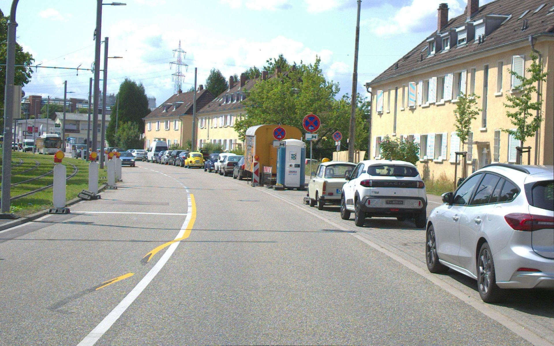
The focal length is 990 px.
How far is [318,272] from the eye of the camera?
1309 cm

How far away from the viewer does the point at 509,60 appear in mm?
41944

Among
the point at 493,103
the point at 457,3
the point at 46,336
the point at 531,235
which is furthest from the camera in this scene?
the point at 457,3

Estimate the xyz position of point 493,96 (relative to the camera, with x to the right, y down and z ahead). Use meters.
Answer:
(9.67, -3.20, 43.70)

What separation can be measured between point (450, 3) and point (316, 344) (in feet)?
183

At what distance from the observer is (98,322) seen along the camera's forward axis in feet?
29.7

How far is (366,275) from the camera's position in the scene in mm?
12797

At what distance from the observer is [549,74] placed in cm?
3380

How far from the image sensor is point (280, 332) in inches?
342

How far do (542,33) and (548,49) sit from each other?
2.29 ft

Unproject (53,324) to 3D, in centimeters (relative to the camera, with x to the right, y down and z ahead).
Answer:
(-199, 138, 888)

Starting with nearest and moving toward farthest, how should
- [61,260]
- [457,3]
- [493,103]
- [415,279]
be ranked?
[415,279]
[61,260]
[493,103]
[457,3]

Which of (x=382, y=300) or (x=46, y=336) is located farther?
(x=382, y=300)

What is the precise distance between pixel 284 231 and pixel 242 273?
715cm

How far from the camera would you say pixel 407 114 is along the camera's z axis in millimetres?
58551

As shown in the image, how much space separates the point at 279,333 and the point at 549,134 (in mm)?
30438

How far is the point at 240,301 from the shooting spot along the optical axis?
34.4ft

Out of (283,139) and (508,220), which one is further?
(283,139)

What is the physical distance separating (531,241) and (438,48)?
47503 mm

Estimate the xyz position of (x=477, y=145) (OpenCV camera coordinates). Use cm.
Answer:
(932, -111, 4552)

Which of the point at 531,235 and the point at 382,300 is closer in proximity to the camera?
the point at 531,235

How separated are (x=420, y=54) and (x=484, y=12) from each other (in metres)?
6.38

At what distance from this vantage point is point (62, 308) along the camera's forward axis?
9703mm
